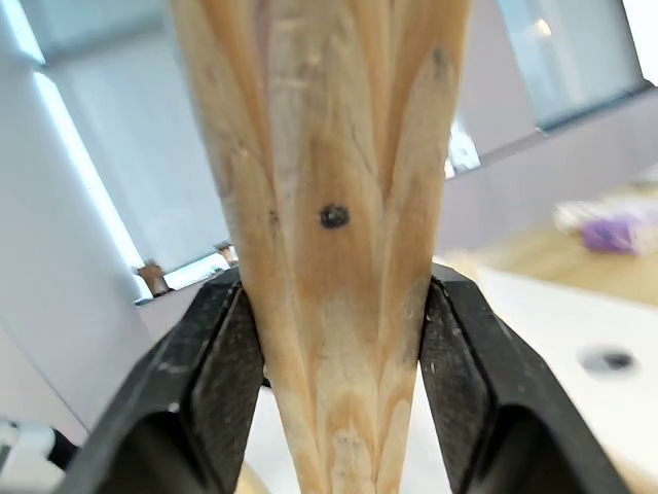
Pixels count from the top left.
Query: Between pixel (298, 258) and pixel (322, 423), what's the distance, in inches?
Result: 2.1
Query: Between pixel (385, 272) and pixel (261, 209), what's the distance, in inches?
Result: 1.1
Query: Between pixel (450, 340) and pixel (307, 93), what's the distance, in inches?
Result: 2.1
Query: Along the viewing direction, how far away is pixel (322, 423), in inches?
Result: 3.5
Query: Camera-to-pixel (393, 269) range, in inches?
Result: 2.6
